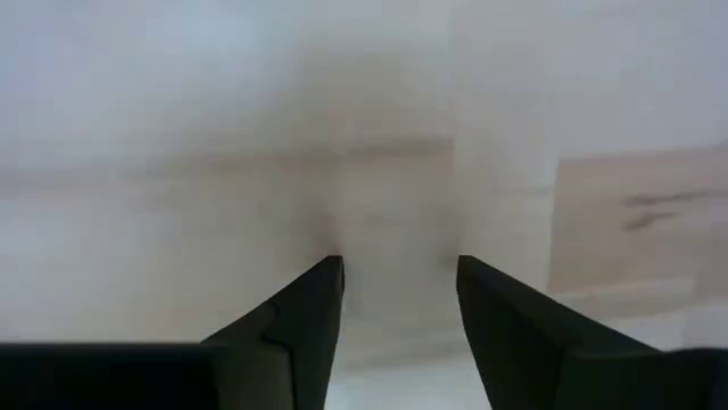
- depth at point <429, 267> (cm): 10.8
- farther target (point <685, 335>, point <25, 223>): point <685, 335>
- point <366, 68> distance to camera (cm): 9.1
